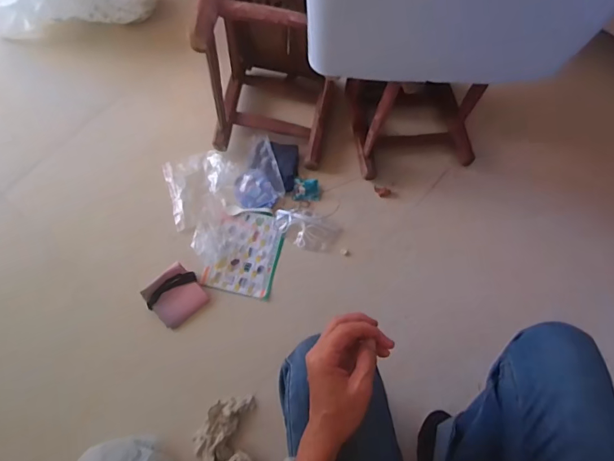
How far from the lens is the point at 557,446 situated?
554 mm

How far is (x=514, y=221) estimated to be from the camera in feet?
3.56

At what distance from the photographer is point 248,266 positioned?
39.28 inches

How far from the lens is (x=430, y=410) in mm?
875

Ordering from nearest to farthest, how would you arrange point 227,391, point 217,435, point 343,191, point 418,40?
point 418,40
point 217,435
point 227,391
point 343,191

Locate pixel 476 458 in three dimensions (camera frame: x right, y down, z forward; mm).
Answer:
(274, 368, 685)

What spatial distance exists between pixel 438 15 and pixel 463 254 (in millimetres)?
558

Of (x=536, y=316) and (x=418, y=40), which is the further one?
(x=536, y=316)

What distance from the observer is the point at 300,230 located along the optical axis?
3.325 feet

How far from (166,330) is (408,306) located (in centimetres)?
55.7

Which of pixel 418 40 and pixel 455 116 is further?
pixel 455 116

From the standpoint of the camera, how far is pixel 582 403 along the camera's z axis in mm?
561

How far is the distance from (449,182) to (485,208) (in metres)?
0.11

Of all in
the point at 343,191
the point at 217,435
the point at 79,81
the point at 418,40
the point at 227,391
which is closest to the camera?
the point at 418,40

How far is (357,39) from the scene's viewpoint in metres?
0.72

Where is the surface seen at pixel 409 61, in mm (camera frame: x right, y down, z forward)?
(179, -293, 736)

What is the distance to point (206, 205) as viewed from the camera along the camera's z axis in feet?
3.40

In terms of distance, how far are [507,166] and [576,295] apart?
0.36 meters

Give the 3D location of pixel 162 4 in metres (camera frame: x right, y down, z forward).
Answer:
(-0.424, -0.660, 1.241)

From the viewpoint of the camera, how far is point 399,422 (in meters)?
0.87

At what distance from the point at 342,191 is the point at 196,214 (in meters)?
0.36

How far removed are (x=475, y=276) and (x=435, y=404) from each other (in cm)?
31.7

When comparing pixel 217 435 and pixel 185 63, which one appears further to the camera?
pixel 185 63
